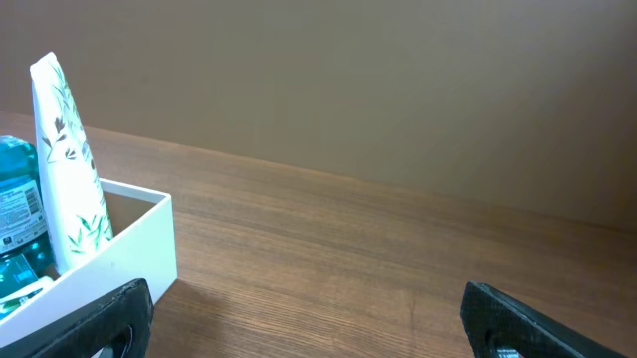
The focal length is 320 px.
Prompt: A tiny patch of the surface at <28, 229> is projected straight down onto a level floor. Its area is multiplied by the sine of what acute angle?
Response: 2 degrees

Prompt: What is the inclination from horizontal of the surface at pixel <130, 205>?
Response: 83 degrees

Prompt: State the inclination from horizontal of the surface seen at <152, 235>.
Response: 90 degrees

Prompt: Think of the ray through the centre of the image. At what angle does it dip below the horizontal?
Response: 26 degrees

